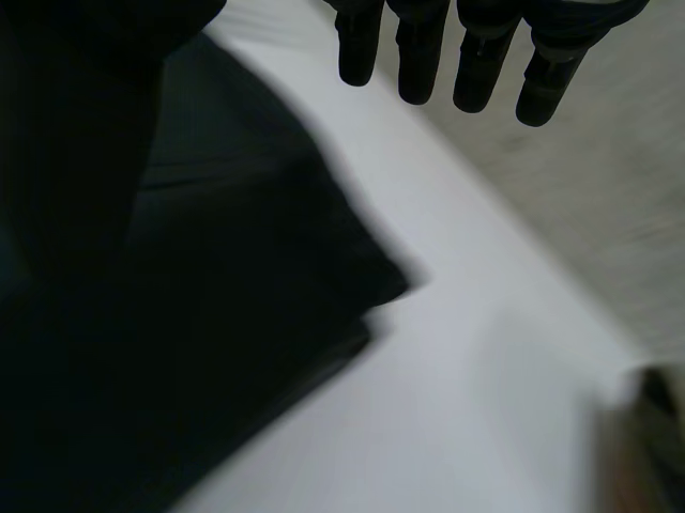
Could you estimate how far the point at <635, 65> is from the camera in metres? Just the number. 0.493
Could you estimate how far the point at <630, 397> is from the camera in metres? Just the number. 0.313
How far off is the point at <45, 378> from the point at <681, 215> in metres? Just the number. 0.640
In this picture, how far from the camera is the point at <45, 378> in metres? Just the number. 0.140
